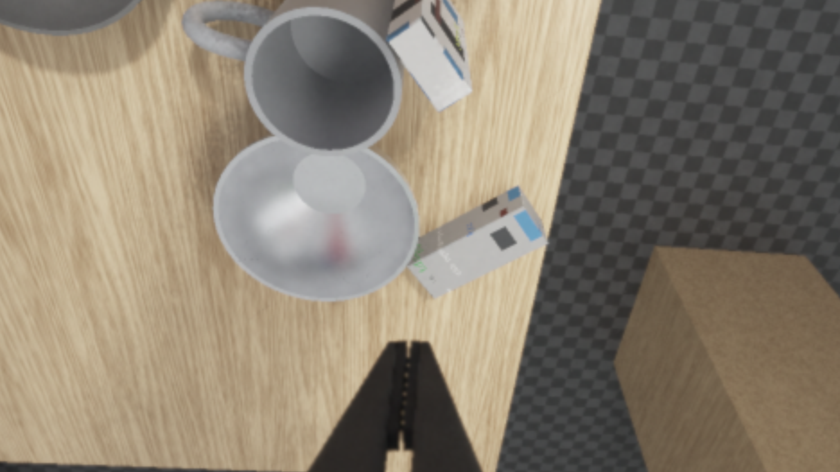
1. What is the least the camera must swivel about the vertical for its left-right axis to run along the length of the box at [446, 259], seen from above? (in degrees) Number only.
34
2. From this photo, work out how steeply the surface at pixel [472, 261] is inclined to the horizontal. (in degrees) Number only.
0
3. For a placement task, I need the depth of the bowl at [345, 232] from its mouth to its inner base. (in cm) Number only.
4.8
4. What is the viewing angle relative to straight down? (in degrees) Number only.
35
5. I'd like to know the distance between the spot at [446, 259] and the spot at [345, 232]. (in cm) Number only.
7.2
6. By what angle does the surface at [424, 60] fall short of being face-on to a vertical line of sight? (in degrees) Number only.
0
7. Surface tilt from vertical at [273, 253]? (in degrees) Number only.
30
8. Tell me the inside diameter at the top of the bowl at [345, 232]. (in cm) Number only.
11.7
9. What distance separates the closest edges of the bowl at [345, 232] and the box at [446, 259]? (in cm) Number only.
1.6
